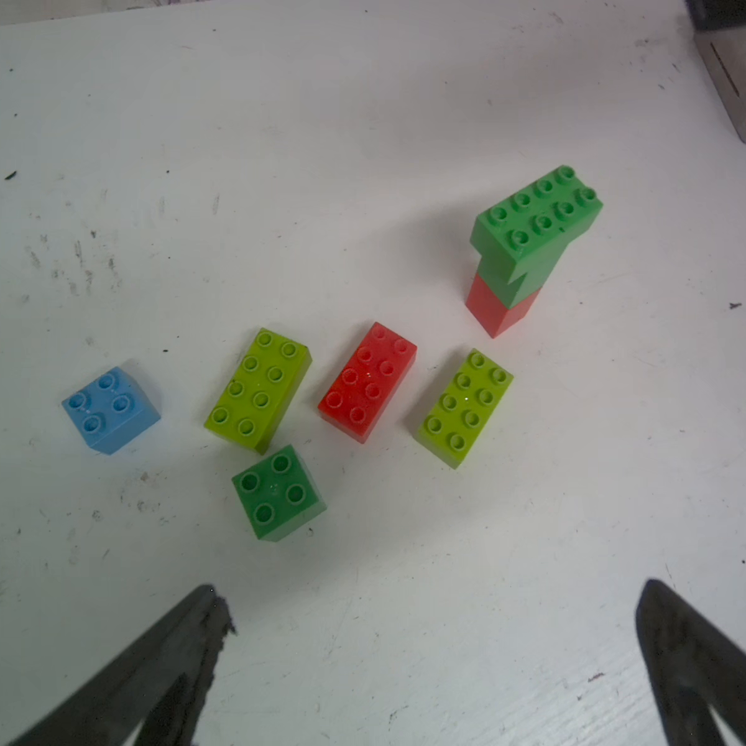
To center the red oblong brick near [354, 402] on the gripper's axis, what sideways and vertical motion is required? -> The gripper should go 4.6 cm left and 4.1 cm down.
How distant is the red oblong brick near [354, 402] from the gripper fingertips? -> 16.2 cm from the fingertips.
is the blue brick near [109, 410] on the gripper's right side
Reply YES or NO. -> NO
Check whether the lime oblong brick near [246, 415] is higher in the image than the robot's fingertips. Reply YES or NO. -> YES.
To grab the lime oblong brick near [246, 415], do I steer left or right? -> That's left.
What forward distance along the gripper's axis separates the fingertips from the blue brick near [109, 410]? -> Still 13.2 cm.
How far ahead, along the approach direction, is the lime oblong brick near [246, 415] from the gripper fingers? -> That'd be 13.8 cm.
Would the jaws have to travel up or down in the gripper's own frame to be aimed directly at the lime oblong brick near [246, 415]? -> Move the gripper down.
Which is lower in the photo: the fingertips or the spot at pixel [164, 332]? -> In the photo, the fingertips appear lower than the spot at pixel [164, 332].
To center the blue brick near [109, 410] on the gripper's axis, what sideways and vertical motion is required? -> Aligning the claw with the blue brick near [109, 410] in the gripper's own frame takes 17.6 cm left and 3.5 cm down.
